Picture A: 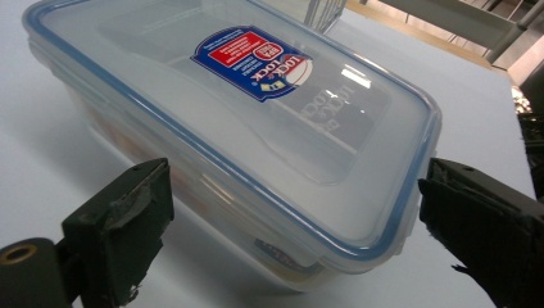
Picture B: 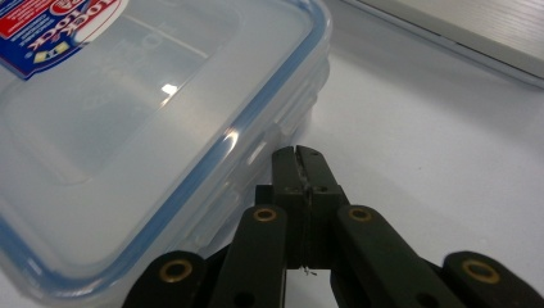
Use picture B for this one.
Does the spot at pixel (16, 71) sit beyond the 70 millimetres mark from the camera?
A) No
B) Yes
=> B)
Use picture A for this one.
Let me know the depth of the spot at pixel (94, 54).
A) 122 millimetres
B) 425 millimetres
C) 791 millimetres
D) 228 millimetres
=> A)
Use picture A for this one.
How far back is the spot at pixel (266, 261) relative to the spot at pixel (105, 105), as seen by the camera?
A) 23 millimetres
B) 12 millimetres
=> A)
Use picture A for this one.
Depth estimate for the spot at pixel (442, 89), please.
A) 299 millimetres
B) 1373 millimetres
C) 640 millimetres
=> A)
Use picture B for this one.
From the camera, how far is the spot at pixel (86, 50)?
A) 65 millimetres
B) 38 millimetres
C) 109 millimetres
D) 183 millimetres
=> C)
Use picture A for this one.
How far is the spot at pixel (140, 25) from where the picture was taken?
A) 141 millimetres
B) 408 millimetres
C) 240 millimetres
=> A)
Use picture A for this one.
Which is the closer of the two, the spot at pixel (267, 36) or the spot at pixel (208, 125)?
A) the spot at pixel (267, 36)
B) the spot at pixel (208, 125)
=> B)
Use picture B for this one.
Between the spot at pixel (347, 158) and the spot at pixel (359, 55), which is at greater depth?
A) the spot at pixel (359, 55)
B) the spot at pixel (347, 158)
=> A)
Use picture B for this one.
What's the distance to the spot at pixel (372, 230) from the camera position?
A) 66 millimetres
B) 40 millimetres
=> A)
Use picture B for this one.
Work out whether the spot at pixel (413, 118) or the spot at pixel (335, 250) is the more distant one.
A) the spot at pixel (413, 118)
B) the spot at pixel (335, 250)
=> A)
